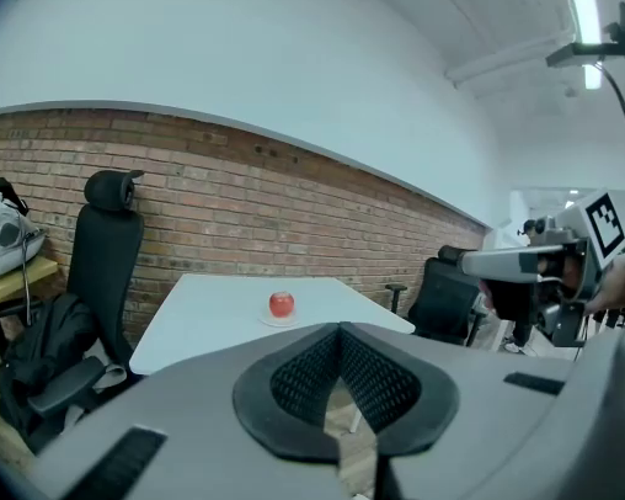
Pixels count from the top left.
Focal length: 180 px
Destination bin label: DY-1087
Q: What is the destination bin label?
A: The destination bin label is DY-1087.
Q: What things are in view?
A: There is a red apple on a plate, a white table, black office chairs, a brick wall and gripper equipment.
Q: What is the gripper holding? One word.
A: Nothing
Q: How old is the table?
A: I can't tell the table's age from a photo.
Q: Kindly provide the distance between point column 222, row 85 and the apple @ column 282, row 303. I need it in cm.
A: 86.4 centimetres.
